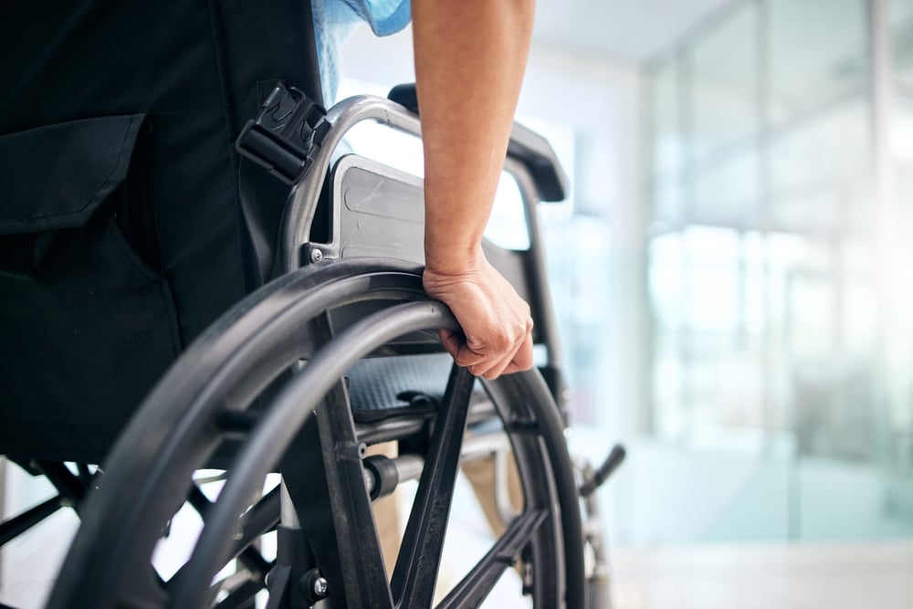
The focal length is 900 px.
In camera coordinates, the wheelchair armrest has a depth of 92.4 centimetres.
